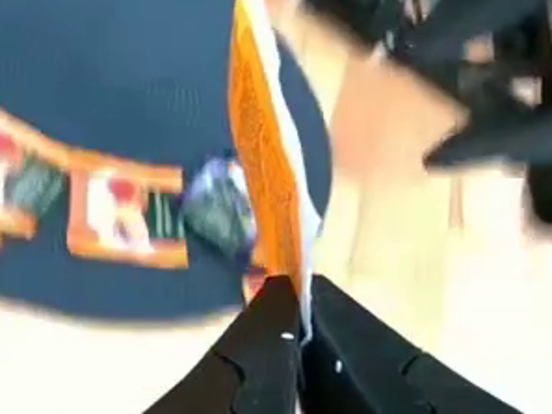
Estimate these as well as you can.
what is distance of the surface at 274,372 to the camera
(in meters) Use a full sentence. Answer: The distance between the lens and the surface at 274,372 is 0.07 m.
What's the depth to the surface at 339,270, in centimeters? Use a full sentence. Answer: Seen from the camera, the surface at 339,270 lies at a depth of 46 cm.
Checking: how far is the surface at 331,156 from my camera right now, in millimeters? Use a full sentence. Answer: Looking through the camera, the surface at 331,156 is about 525 mm away.
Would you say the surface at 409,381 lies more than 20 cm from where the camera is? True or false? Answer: false
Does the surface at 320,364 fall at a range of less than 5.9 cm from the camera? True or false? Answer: false
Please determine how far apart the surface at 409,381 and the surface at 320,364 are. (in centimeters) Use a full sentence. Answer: A straight line from the surface at 409,381 to the surface at 320,364 would be 2 cm long.
